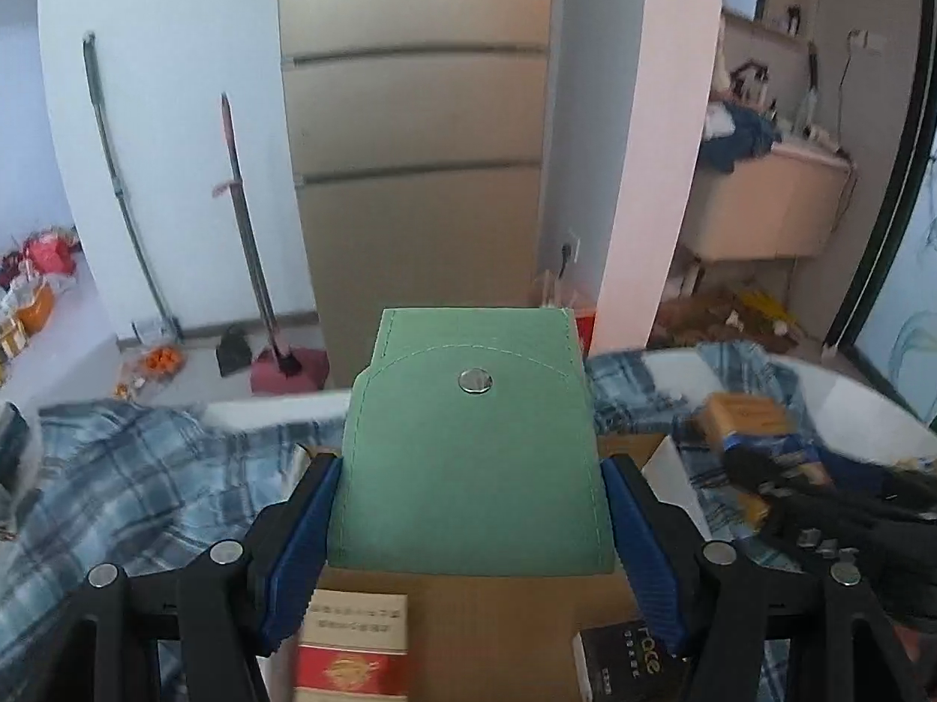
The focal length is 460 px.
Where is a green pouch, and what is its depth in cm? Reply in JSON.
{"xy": [454, 481], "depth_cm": 11.0}
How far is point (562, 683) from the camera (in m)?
0.20
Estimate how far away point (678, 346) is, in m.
1.62
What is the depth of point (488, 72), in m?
0.79
